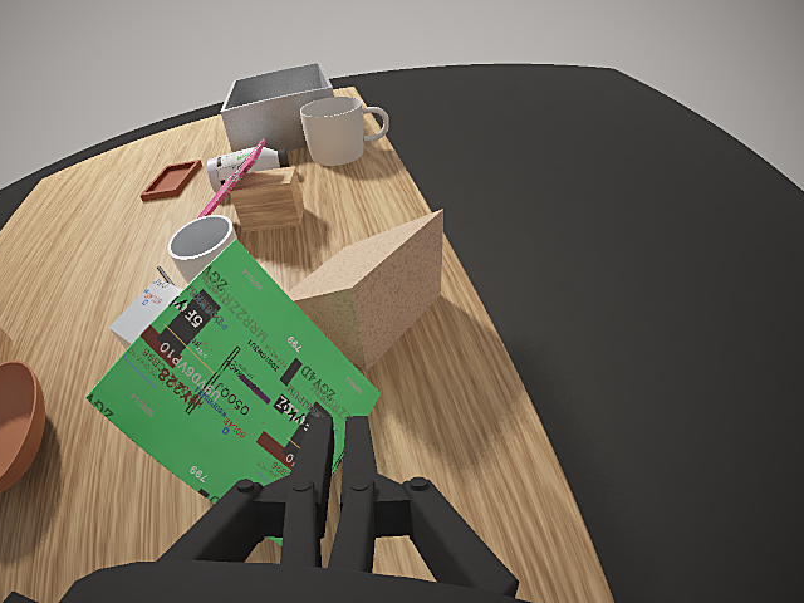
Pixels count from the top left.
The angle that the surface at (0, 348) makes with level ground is 90 degrees.
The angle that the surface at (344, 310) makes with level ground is 90 degrees.
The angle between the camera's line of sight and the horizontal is 47 degrees.
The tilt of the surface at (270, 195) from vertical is 0 degrees.
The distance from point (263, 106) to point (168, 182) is 220 millimetres.
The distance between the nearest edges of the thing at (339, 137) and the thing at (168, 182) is 215 millimetres.
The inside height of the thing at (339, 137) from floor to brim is 84 millimetres.
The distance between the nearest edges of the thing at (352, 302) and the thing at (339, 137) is 209 millimetres.
